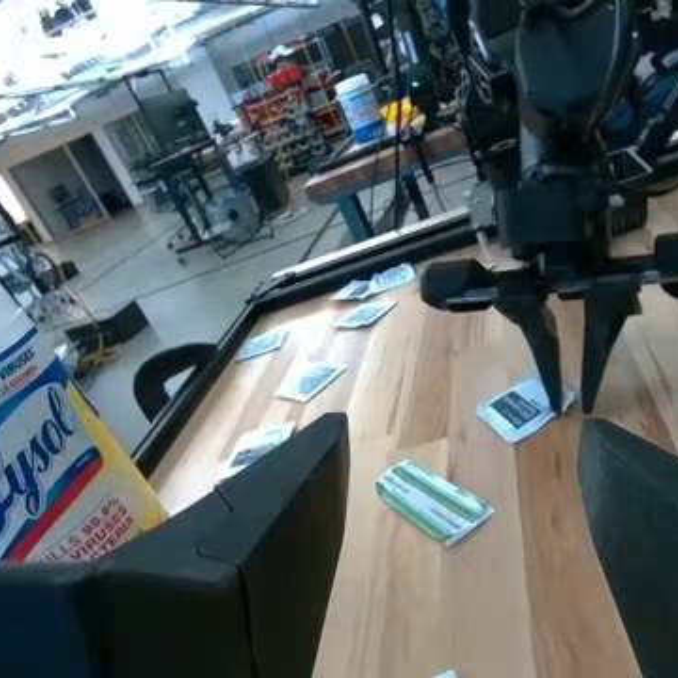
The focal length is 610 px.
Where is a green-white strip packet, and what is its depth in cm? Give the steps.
Position in the image: (439, 507)
Endpoints: (416, 527), (445, 480)
Apparent size = √((445 − 416)² + (527 − 480)²) = 55 px
True size ≈ 3.5 cm
Depth = focal length × true size ÷ apparent size = 610 × 3.5 ÷ 55 = 38.8 cm
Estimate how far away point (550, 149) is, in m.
0.36
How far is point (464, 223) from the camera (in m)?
0.82
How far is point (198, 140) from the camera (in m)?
4.79
